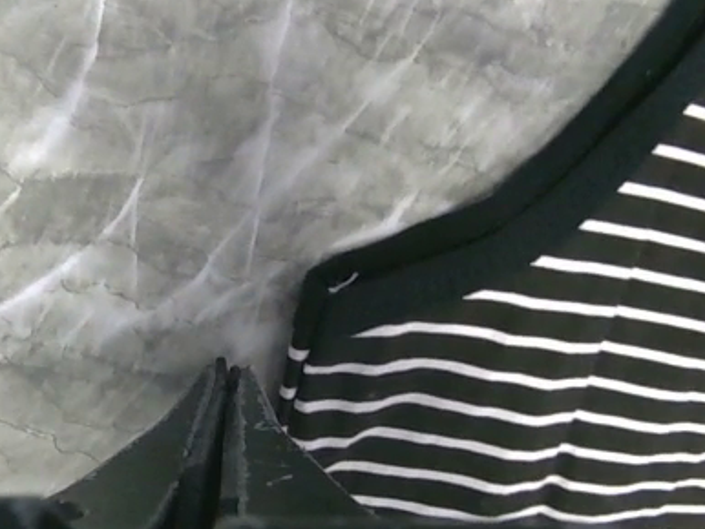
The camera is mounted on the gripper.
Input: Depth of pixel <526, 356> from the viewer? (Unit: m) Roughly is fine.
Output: 0.18 meters
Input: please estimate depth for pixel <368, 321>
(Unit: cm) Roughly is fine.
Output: 16 centimeters
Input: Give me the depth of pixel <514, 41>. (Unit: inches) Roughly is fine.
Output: 6 inches
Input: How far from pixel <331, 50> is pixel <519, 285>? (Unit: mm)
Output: 69 millimeters
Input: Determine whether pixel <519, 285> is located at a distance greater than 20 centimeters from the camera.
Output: Nope
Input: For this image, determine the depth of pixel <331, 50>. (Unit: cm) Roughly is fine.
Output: 13 centimeters
